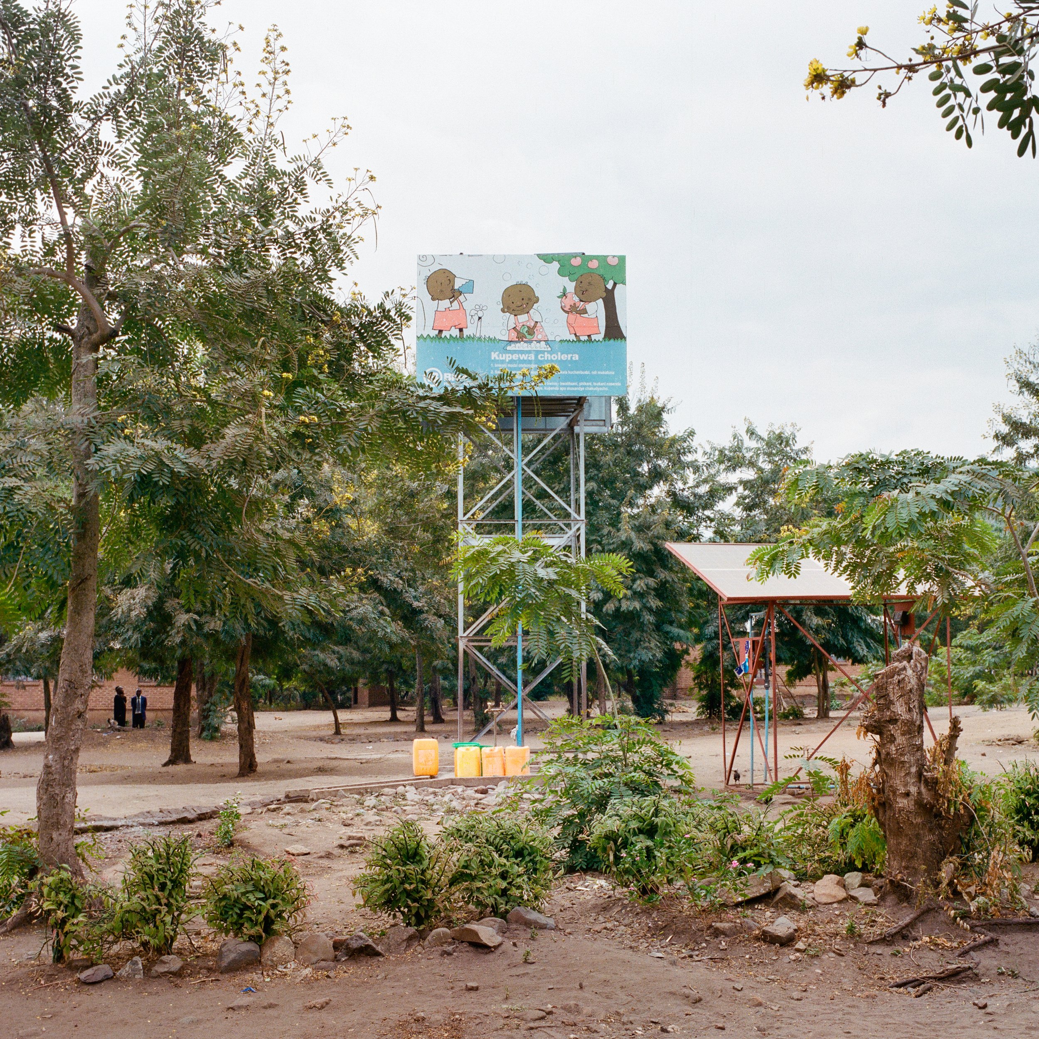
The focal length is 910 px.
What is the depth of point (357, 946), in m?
5.16
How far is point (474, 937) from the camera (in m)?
5.16
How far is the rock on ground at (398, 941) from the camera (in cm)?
527.7
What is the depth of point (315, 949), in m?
5.19
